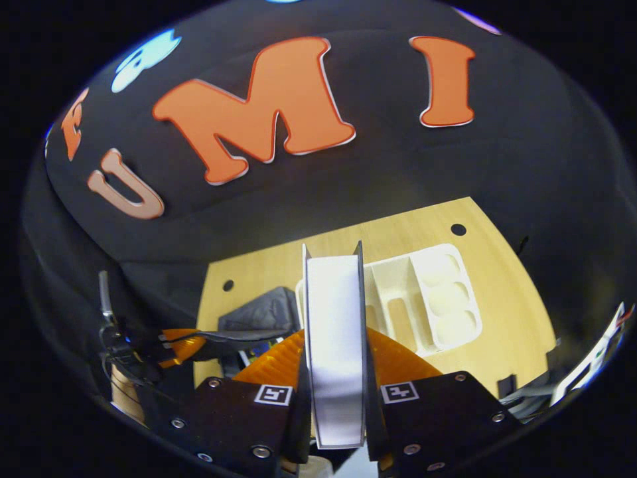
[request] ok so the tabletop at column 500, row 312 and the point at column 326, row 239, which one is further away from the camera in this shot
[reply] The point at column 326, row 239, by depth.
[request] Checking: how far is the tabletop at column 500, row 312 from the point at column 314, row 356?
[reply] Approximately 60.6 cm.
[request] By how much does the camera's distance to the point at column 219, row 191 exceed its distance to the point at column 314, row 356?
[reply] 40.6 cm behind.
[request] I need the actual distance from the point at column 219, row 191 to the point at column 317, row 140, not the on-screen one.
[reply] They're about 29.3 cm apart.
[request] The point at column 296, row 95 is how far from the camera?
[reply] Looks like 31.0 cm.
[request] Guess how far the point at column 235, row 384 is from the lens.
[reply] Looks like 6.6 cm.
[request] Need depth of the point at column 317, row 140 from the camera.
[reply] Depth: 41.0 cm.
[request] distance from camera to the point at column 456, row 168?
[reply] Approximately 50.7 cm.
